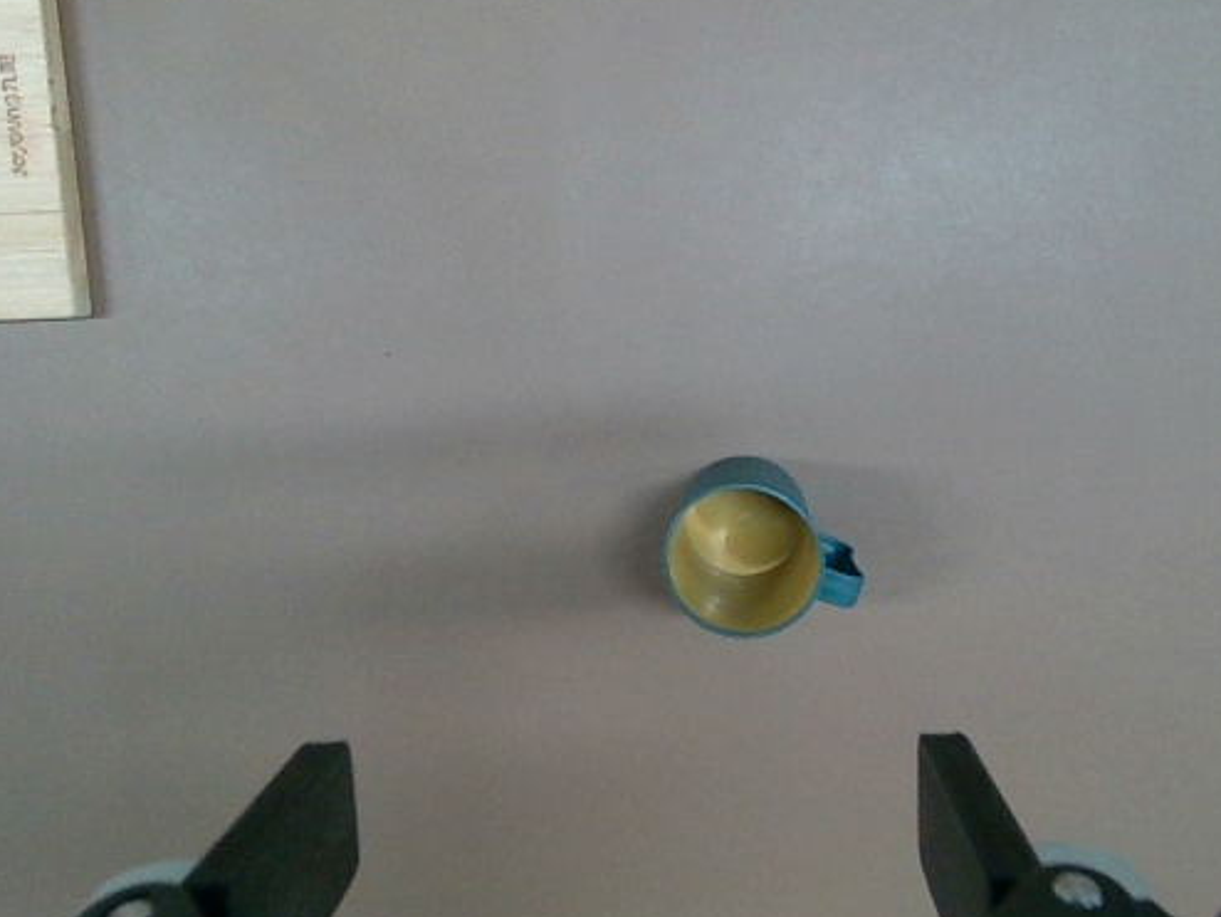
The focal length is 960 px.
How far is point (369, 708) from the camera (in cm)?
61.8
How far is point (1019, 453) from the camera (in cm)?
57.9
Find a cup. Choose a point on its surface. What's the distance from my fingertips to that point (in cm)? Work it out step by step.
Where the fingertips would meet: at (642, 750), depth: about 16.4 cm
Cup: at (745, 557), depth: about 58.9 cm
Ahead = object depth - fingertip depth = 58.9 - 16.4 = 42.5 cm
Right of the fingertips: about 3.5 cm
Down from the fingertips: about 3.6 cm
Total distance = sqrt(ahead^2 + right^2 + down^2) = sqrt(42.5^2 + 3.5^2 + 3.6^2) = 42.8 cm
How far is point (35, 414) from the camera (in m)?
0.60
